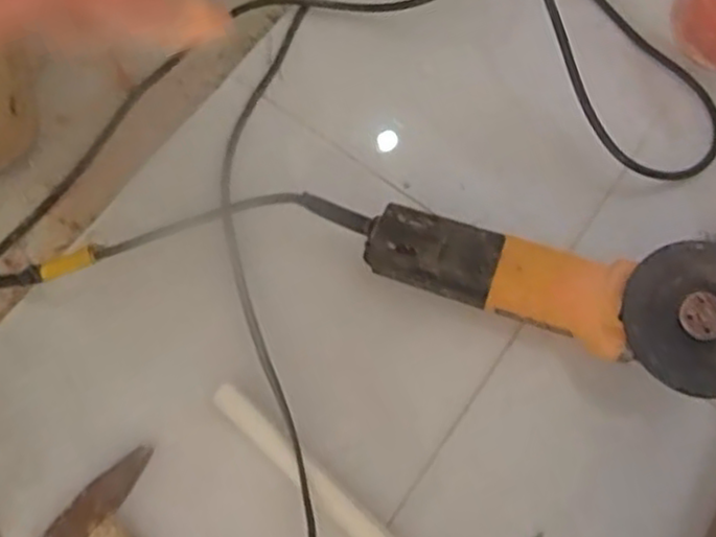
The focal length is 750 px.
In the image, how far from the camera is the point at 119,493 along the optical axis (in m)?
0.556

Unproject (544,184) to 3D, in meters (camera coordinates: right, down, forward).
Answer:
(0.154, -0.069, 0.611)

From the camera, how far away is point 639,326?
1.589 feet

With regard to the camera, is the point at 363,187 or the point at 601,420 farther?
the point at 363,187

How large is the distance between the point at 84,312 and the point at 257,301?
0.456ft

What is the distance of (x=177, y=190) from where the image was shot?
2.085ft

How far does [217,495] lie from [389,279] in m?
0.196

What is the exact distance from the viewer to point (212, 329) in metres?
0.593

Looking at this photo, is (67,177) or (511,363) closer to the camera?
(511,363)

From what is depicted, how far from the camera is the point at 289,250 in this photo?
597 mm

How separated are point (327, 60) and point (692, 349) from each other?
0.379 m

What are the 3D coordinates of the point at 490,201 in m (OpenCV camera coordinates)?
(0.108, -0.055, 0.605)

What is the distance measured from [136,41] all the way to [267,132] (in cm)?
16.3

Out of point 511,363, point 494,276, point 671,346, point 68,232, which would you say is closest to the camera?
point 671,346

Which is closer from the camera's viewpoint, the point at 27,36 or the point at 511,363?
the point at 511,363

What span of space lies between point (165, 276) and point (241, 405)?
0.126 meters

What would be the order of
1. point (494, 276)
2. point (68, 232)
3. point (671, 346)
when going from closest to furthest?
1. point (671, 346)
2. point (494, 276)
3. point (68, 232)

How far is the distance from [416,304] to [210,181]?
0.649 ft

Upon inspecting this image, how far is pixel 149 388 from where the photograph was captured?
23.05 inches

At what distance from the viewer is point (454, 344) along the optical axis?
576 mm

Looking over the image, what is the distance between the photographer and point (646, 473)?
0.546 m

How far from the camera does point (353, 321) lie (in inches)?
22.98

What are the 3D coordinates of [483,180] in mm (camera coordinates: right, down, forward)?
(104, -73, 612)
